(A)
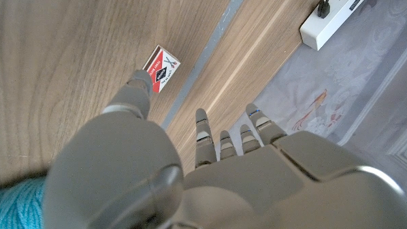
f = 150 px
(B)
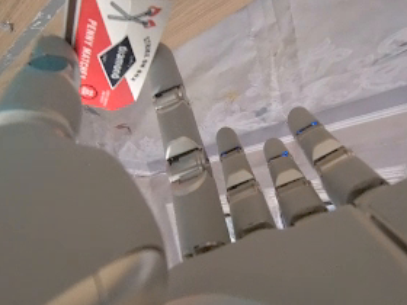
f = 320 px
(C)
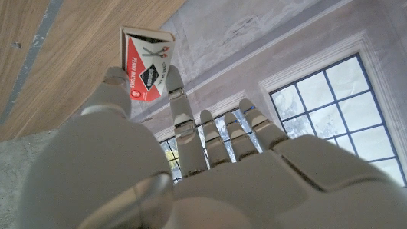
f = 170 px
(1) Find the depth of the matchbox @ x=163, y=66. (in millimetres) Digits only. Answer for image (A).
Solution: 205
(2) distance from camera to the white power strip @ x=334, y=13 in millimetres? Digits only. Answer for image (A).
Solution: 302
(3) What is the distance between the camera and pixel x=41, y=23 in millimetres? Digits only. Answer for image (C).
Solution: 312
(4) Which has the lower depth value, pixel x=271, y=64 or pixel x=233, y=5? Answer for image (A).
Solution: pixel x=233, y=5
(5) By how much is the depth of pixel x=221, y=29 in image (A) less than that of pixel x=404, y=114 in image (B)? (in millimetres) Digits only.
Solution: 152
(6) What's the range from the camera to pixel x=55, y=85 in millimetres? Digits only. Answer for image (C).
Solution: 512
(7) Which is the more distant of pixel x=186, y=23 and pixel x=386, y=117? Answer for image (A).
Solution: pixel x=386, y=117
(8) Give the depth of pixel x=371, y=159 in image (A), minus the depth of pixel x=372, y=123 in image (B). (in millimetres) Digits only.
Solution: -116
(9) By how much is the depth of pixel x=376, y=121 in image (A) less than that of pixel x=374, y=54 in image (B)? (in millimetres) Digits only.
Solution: 98
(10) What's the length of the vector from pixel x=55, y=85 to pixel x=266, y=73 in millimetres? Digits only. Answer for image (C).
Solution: 614
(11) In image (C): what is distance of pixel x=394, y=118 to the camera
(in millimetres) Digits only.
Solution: 333
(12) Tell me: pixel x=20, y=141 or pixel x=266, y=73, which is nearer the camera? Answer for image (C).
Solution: pixel x=266, y=73
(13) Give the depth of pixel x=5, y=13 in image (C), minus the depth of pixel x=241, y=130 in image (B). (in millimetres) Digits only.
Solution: -259
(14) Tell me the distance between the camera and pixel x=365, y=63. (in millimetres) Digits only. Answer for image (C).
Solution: 337
